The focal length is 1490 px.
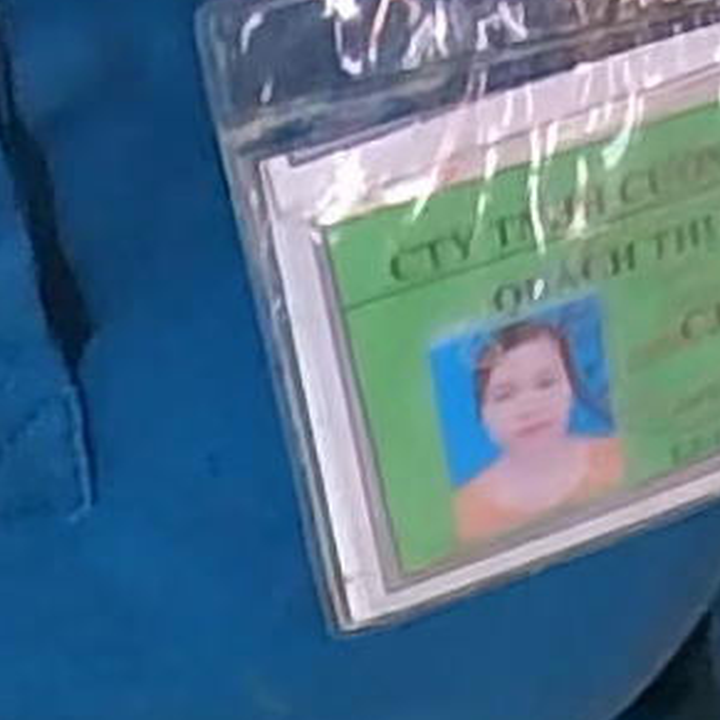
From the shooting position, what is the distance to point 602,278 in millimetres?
180

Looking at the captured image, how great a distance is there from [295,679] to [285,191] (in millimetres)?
68

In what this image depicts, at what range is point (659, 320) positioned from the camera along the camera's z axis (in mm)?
186

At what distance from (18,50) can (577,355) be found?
0.075 metres

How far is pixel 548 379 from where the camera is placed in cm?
18.3

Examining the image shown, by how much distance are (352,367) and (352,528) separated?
22 millimetres

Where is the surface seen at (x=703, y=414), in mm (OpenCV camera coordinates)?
(45, 7, 193)

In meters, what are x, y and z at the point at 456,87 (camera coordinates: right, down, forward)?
(0.011, -0.030, 0.164)

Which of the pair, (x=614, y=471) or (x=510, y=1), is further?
(x=614, y=471)

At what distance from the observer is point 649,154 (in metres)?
0.177

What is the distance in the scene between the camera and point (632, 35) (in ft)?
0.552

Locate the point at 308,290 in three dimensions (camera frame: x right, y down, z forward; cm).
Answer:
(-0.6, -0.8, 17.0)

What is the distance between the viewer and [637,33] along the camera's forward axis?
0.168 meters

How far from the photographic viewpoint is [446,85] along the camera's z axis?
16.3 centimetres

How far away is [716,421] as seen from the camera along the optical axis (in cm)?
19.4

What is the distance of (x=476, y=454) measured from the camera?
0.604 ft

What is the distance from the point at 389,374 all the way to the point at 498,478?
0.021 m

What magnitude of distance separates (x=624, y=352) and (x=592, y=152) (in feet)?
0.089
